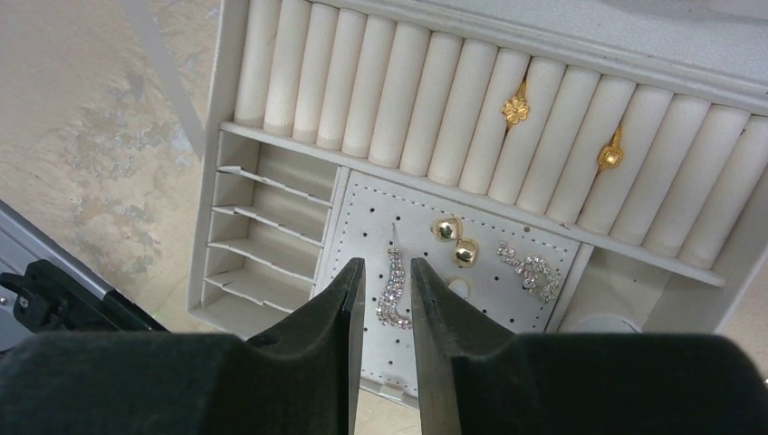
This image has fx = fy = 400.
how far r the fingers from the silvery sparkly strip located at [532, 267]
(in m) Roughly is fine. Answer in JSON.
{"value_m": 0.06}
